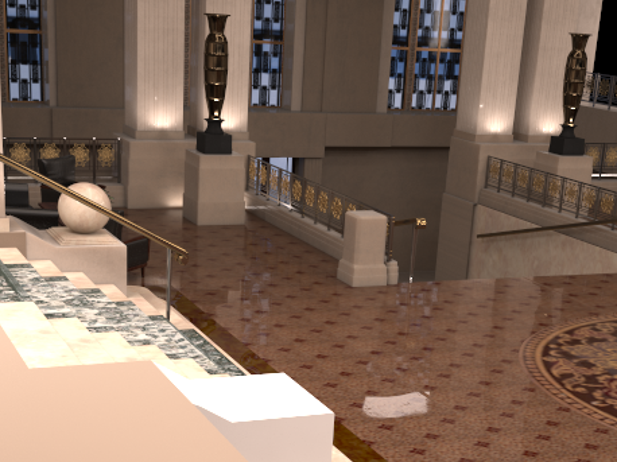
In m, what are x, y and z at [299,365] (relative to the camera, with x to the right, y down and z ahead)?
(-0.08, 1.22, 10.80)

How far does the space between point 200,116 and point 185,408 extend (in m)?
12.2

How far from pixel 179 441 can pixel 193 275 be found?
7.90 m

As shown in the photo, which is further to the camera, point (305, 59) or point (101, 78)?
point (305, 59)

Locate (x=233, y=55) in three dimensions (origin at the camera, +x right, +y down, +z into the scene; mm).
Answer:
(-1103, -2544, 18434)

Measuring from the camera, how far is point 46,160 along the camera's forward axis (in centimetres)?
1645

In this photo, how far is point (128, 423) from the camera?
637cm

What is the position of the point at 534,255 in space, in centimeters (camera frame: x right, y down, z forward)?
(351, 38, 1865)

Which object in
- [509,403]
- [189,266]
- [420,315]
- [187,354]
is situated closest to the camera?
[187,354]

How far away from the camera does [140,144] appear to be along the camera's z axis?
58.5 ft

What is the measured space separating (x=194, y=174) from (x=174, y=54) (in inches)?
81.1

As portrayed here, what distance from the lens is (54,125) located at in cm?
2396

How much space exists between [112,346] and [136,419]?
227 centimetres

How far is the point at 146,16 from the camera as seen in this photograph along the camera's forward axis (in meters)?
17.8

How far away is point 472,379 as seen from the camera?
421 inches

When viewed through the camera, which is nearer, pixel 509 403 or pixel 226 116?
pixel 509 403

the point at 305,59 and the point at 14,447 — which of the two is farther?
the point at 305,59

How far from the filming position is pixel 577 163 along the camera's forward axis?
19315 mm

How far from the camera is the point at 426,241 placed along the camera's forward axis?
2853 cm

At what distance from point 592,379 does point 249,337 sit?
10.8 ft

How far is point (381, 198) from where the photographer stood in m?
27.8

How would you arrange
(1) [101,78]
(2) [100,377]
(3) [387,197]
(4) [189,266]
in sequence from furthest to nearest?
1. (3) [387,197]
2. (1) [101,78]
3. (4) [189,266]
4. (2) [100,377]

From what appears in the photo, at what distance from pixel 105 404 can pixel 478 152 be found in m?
14.2
